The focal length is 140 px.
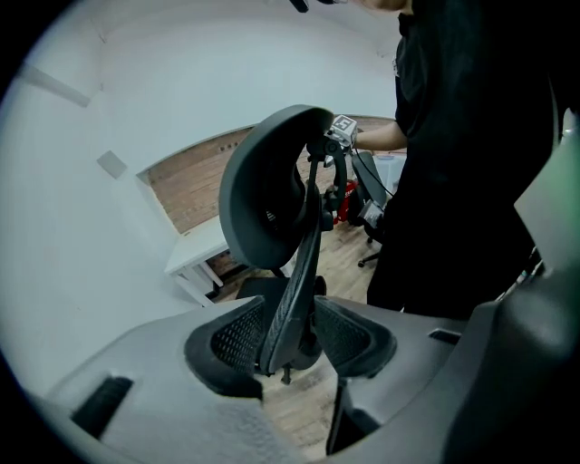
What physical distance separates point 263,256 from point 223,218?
0.064 m

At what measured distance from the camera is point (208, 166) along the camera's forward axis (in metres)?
1.094

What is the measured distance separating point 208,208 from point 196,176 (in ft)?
1.095

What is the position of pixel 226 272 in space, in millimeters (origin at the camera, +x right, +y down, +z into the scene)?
(-801, 535, 1569)

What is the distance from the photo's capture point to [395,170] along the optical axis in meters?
1.522

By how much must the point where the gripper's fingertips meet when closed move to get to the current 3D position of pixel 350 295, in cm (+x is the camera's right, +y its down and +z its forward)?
(49.9, 51.4, 93.5)

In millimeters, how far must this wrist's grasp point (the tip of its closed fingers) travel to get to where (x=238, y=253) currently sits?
78

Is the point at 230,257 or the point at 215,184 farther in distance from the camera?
the point at 230,257

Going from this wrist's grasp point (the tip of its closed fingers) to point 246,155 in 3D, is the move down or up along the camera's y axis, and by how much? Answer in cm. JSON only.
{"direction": "up", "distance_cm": 12.0}

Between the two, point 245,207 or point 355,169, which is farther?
point 355,169

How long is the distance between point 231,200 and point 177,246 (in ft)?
3.959

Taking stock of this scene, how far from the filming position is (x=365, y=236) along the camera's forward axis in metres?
1.571

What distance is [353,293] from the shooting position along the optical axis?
1.054m

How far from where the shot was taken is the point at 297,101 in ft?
3.762

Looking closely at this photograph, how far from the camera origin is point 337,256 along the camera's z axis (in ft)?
4.757

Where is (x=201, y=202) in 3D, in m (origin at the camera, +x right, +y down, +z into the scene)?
(-0.857, -0.259, 1.174)

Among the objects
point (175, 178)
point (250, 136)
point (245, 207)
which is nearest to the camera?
point (250, 136)

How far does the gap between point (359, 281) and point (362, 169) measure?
94.4 cm

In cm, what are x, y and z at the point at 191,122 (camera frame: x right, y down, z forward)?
(-81.3, -87.9, 80.7)

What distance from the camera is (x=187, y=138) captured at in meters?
0.842

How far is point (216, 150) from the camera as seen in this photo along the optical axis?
1.073m

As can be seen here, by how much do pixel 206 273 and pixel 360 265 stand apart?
1653 millimetres

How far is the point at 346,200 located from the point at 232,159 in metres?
1.970

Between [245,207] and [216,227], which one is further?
[216,227]

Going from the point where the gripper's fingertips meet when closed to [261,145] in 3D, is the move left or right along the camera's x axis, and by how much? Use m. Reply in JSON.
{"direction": "left", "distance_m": 0.035}

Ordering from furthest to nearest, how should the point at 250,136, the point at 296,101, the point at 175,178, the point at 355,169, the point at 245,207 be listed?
1. the point at 296,101
2. the point at 175,178
3. the point at 355,169
4. the point at 245,207
5. the point at 250,136

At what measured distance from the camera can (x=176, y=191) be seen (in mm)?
1021
